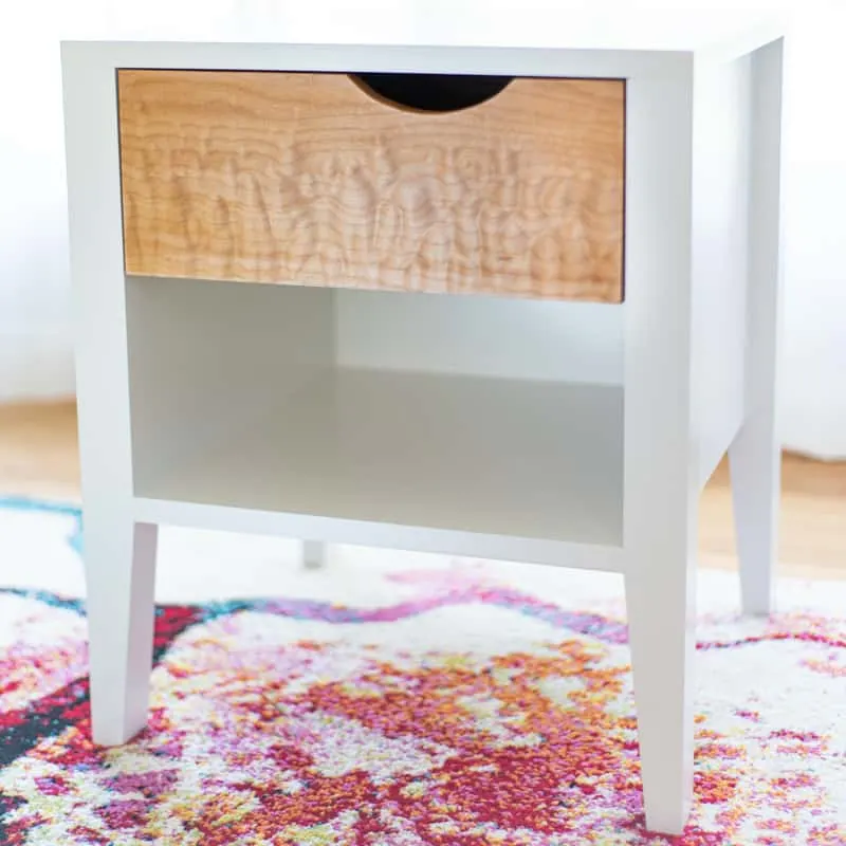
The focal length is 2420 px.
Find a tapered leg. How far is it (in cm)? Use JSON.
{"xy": [762, 345], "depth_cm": 211.3}
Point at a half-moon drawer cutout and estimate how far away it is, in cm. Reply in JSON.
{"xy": [430, 90], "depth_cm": 206.0}
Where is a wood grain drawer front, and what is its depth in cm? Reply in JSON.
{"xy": [372, 184], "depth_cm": 175.2}
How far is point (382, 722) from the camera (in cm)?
195.5
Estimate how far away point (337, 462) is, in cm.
197.7
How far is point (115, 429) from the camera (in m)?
1.856
